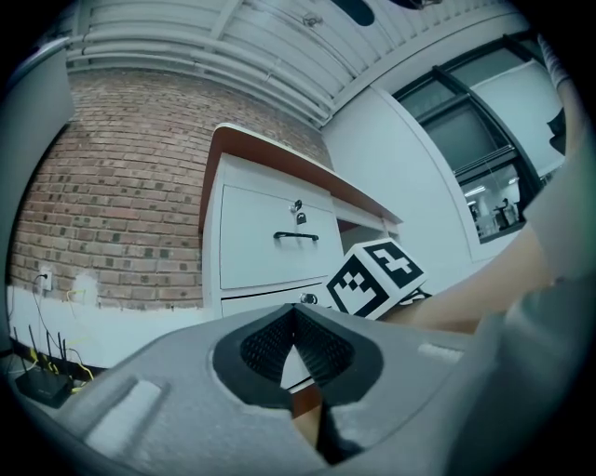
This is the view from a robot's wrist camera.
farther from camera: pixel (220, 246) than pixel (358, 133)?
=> no
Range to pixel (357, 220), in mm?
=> approximately 537mm
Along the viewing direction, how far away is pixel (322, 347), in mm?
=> approximately 66mm
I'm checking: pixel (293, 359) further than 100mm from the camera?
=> yes
